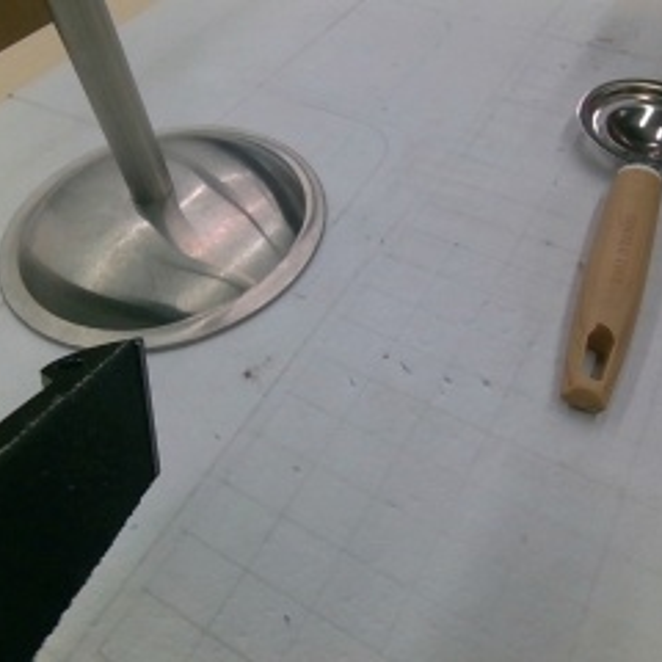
Question: Trimming one side off the image so that the wooden handle stays in, which side goes, the left or right?
Answer: Left.

Question: To move the wooden handle away from the middle of the image, do I slide it right or left?
Answer: Right.

